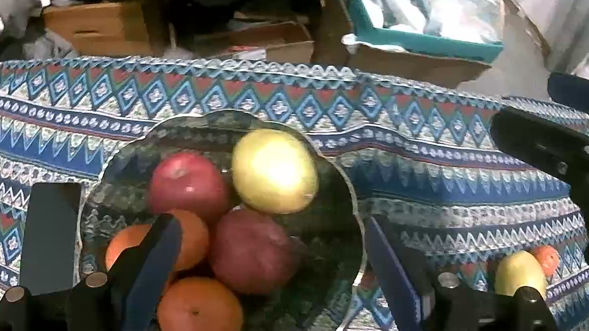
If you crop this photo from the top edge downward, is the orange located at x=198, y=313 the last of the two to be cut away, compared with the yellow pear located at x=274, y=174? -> yes
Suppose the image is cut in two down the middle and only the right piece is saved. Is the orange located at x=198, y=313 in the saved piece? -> no
